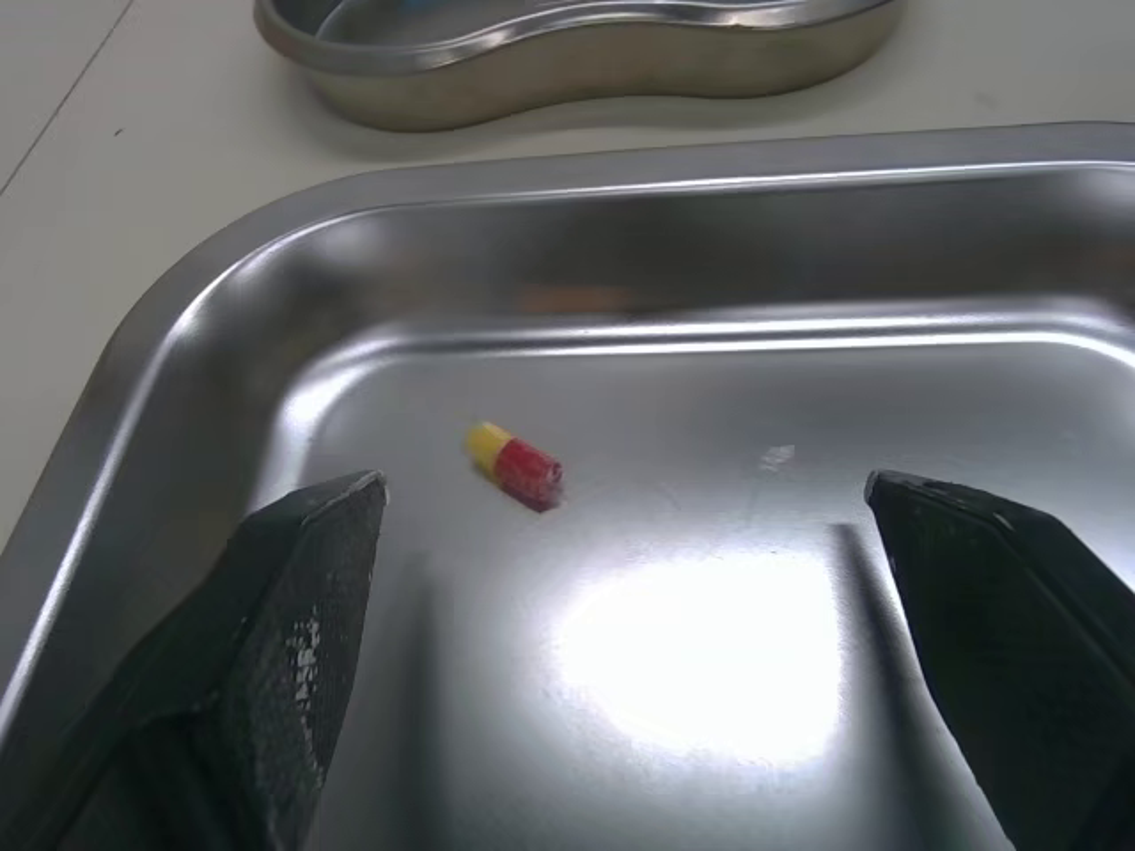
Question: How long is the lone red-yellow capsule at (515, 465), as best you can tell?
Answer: I'd guess 1.9 cm.

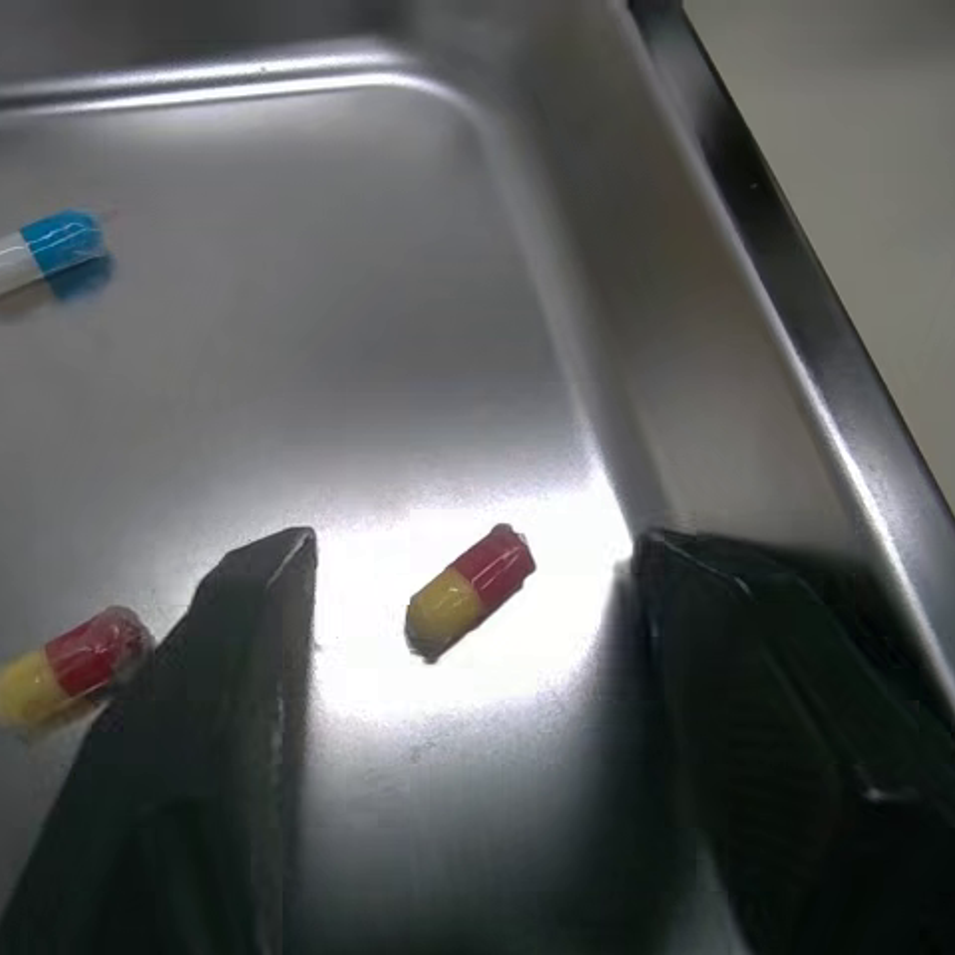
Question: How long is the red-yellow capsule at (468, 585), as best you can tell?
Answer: I'd guess 2.0 cm.

